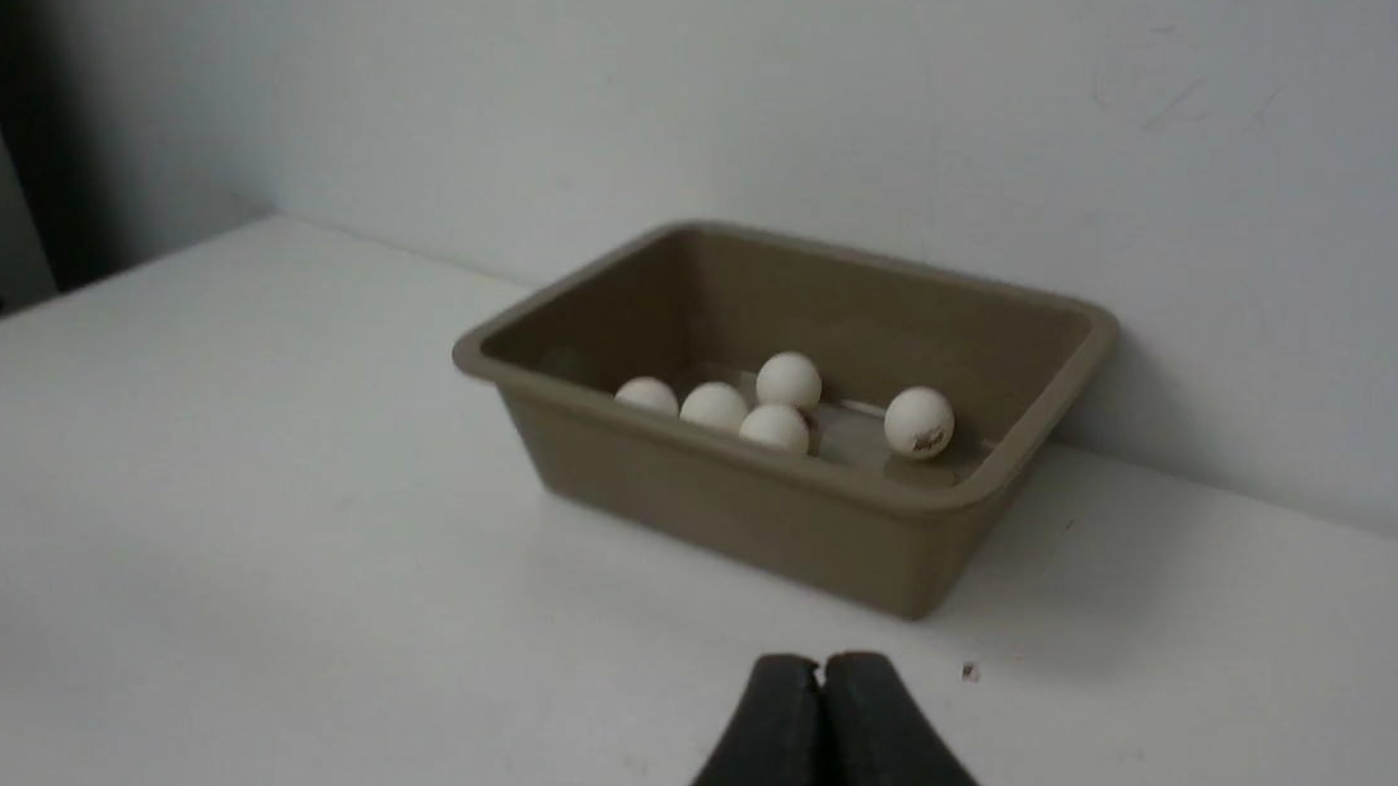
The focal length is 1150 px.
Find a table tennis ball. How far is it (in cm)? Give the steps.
Location: (920, 422)
Edge pixels: (919, 387), (919, 458)
Size in pixels = 458 − 387 = 71 px
Real size ≈ 4.1 cm
Distance from the camera = focal length × real size ÷ size in pixels = 1150 × 4.1 ÷ 71 = 66.4 cm
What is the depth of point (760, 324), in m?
0.76
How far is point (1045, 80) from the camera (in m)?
0.60
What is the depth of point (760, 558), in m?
0.59
